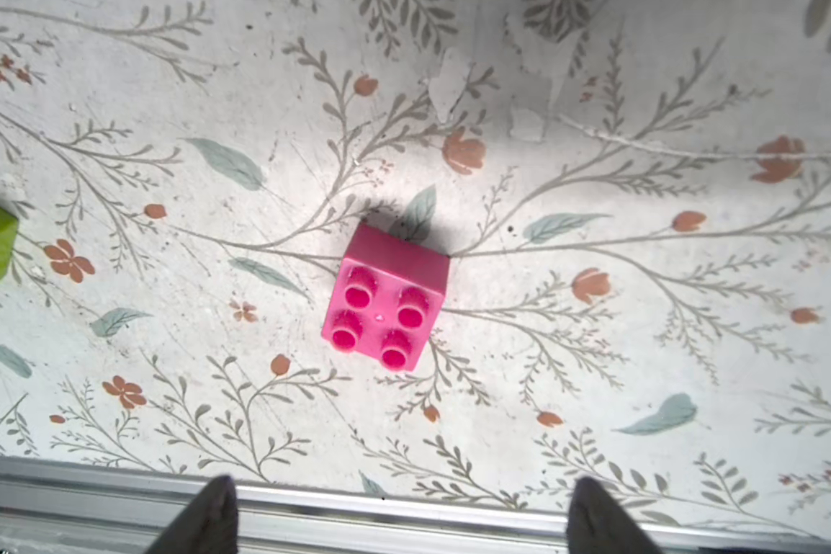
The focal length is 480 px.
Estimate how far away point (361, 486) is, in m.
0.215
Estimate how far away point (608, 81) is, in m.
0.124
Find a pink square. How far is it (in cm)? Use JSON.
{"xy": [393, 275], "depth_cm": 14.0}
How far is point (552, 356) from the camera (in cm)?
16.7
